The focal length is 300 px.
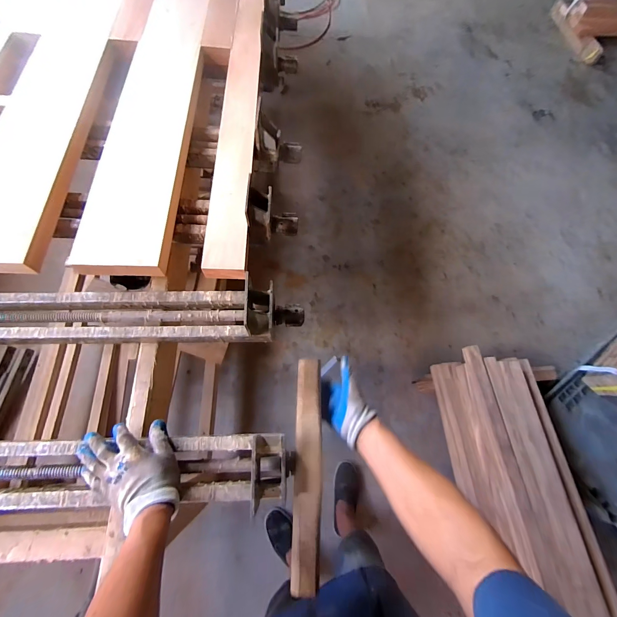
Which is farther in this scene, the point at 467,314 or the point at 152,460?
the point at 467,314

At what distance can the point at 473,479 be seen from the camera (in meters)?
1.063

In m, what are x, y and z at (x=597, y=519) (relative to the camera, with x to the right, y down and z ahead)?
(1.081, 0.789, 1.121)

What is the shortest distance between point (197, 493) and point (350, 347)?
1018 mm

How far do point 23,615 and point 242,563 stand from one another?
2.789ft

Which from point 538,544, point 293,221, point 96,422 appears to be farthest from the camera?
point 96,422

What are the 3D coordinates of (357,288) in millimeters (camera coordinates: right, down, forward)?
(253, -105, 1550)

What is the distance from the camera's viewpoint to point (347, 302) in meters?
1.525

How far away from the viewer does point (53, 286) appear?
1341 millimetres

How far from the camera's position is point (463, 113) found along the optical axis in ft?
6.274

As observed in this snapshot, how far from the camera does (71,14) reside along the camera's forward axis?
915 millimetres

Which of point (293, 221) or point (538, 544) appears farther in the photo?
point (538, 544)

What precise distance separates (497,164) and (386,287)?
1025 mm

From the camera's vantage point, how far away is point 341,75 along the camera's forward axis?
6.831 feet

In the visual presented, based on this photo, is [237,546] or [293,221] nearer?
[293,221]

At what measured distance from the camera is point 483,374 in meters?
1.078

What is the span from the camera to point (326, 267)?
1.594m

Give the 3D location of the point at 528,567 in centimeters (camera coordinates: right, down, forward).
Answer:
(65.5, 76.9, 89.2)

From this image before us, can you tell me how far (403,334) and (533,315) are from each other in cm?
63.3

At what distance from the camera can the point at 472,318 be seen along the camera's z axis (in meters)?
1.496

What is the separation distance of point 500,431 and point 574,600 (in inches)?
17.31

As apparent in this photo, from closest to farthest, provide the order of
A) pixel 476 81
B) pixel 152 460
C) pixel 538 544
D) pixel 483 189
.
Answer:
pixel 152 460 → pixel 538 544 → pixel 483 189 → pixel 476 81

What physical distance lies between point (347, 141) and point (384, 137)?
0.237 metres
